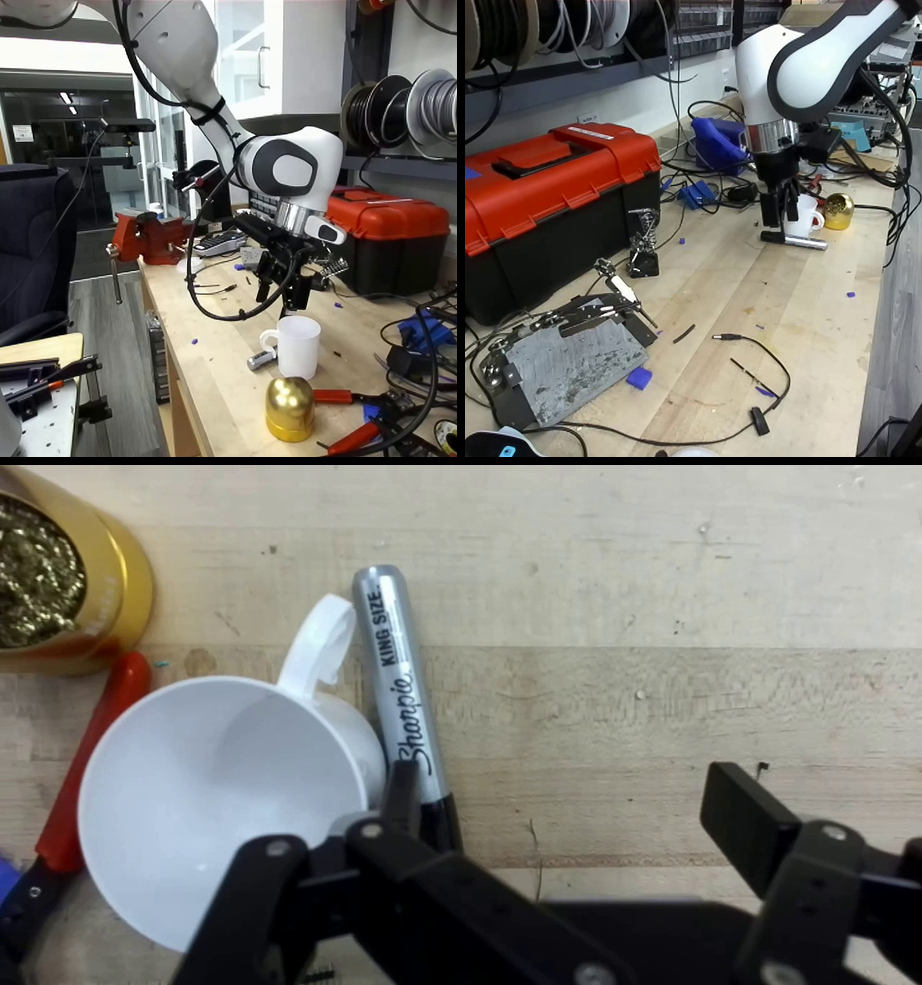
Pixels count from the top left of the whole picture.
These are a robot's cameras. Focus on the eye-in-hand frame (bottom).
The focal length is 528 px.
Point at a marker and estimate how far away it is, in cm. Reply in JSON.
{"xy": [407, 692], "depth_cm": 19.6}
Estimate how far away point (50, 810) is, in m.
0.214
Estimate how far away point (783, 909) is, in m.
0.086
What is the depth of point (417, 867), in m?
0.096
